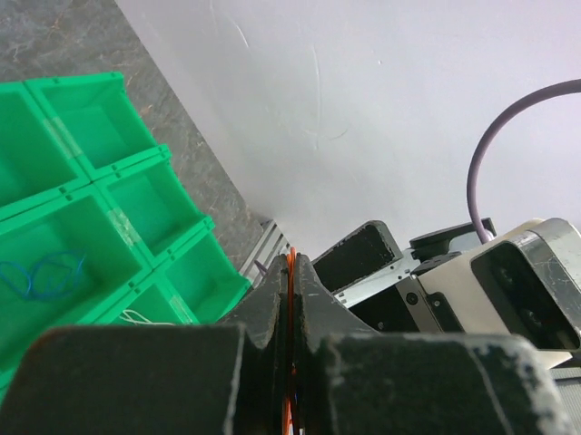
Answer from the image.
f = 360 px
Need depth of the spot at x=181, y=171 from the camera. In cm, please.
about 64.0cm
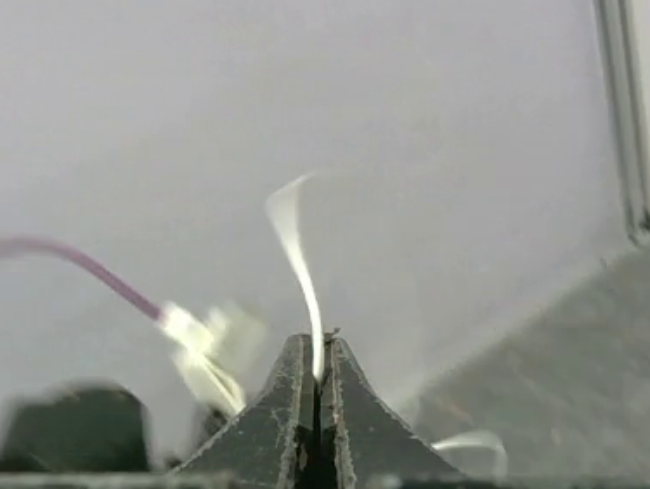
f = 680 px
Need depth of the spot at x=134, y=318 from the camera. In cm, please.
about 67.9cm
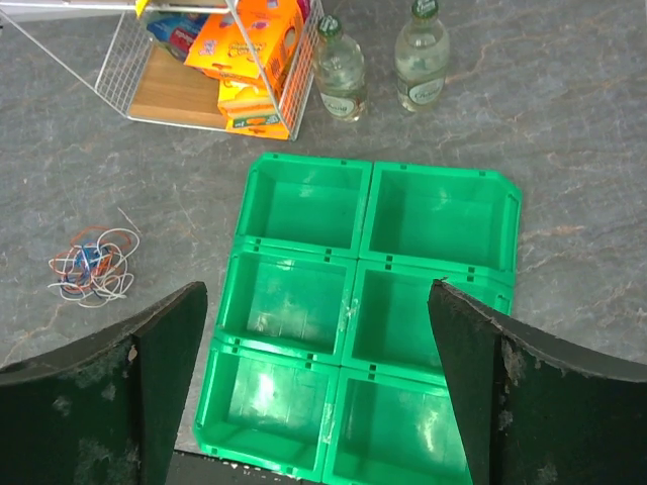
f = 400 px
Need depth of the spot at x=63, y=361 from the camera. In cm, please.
about 7.9cm
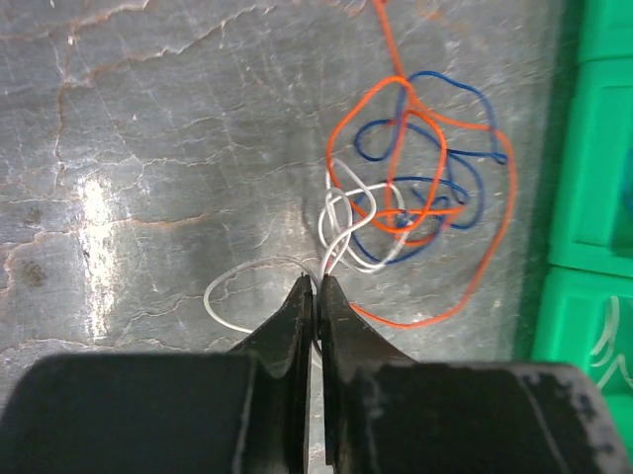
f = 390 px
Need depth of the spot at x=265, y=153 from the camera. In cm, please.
about 19.2cm
